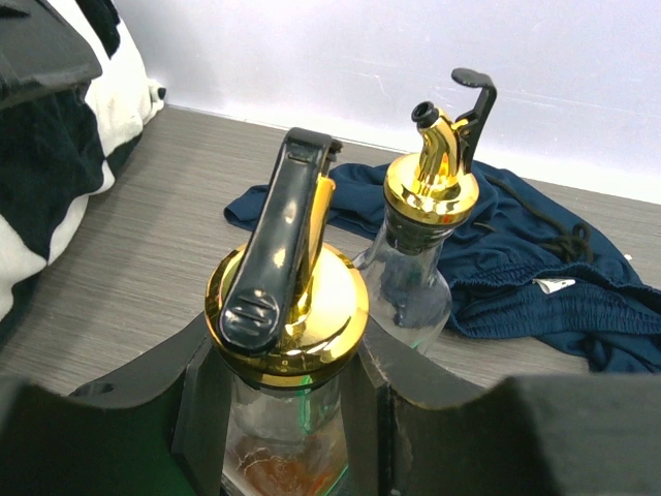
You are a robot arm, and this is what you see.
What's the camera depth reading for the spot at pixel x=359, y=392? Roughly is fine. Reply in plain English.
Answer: From the lens, the spot at pixel x=359, y=392 is about 10 cm away.
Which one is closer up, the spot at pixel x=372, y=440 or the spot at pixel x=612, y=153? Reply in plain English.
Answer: Between the spot at pixel x=372, y=440 and the spot at pixel x=612, y=153, the lens is nearest to the spot at pixel x=372, y=440.
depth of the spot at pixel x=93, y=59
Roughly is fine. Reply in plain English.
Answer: The spot at pixel x=93, y=59 is at a depth of 16 cm.
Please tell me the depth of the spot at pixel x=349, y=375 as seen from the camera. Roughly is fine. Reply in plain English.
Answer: The distance between the camera and the spot at pixel x=349, y=375 comes out to 11 cm.
